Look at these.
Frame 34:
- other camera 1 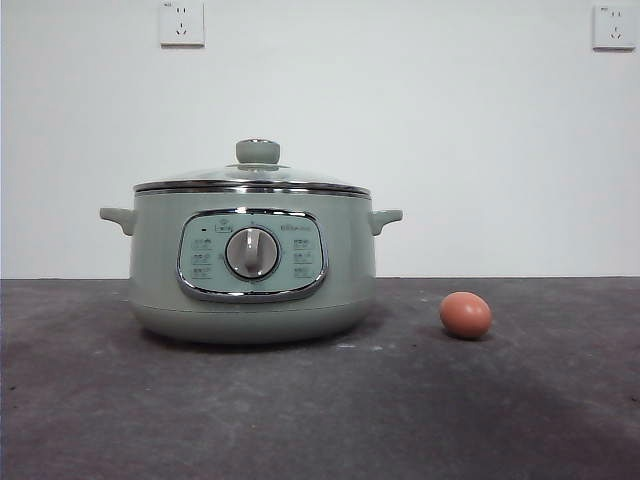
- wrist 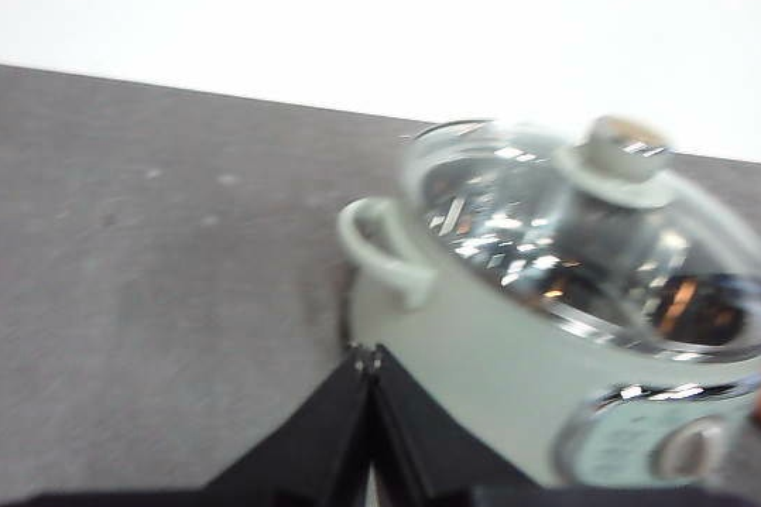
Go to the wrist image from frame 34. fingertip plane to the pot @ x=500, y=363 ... 6 in.
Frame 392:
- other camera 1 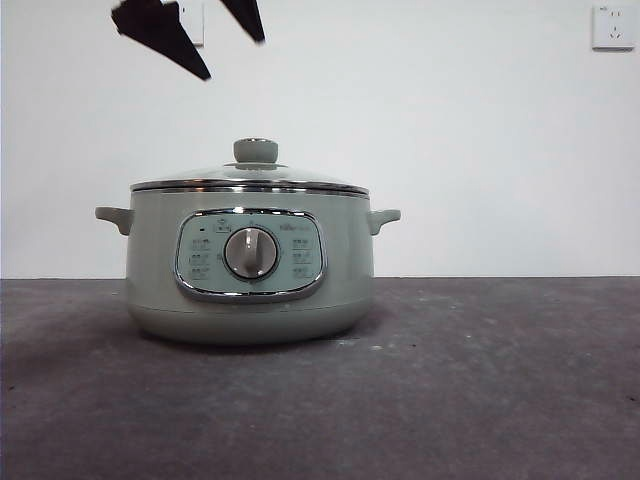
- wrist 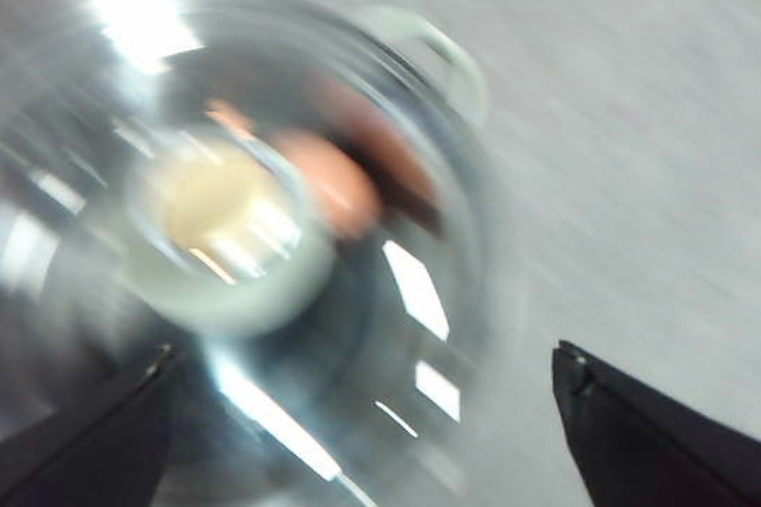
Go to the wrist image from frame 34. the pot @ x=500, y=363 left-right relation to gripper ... Right.
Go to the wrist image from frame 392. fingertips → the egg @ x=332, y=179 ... 8 in.
